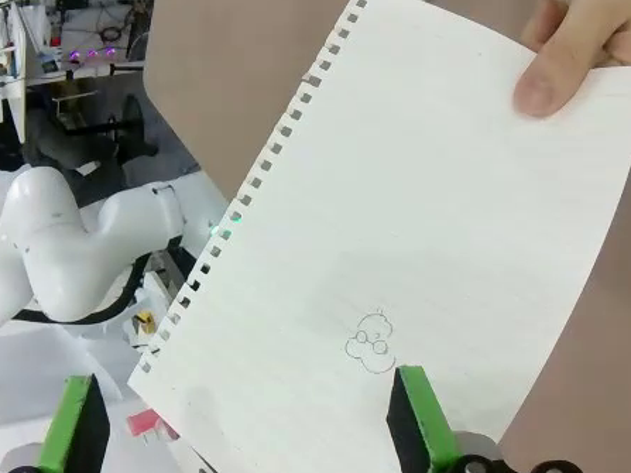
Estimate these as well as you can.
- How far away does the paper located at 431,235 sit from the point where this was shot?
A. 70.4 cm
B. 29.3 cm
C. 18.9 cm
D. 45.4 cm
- C. 18.9 cm
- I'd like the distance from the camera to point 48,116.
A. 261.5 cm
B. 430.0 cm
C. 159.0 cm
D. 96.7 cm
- A. 261.5 cm
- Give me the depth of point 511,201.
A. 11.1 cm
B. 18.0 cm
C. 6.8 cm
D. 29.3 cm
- B. 18.0 cm
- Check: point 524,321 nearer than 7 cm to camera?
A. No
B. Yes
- A. No
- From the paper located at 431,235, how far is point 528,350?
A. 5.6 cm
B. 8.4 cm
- A. 5.6 cm
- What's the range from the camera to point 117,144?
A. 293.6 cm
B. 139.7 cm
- A. 293.6 cm
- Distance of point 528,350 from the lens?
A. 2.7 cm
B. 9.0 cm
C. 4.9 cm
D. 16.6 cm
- D. 16.6 cm
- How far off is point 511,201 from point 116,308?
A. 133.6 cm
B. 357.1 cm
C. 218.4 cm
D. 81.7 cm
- D. 81.7 cm
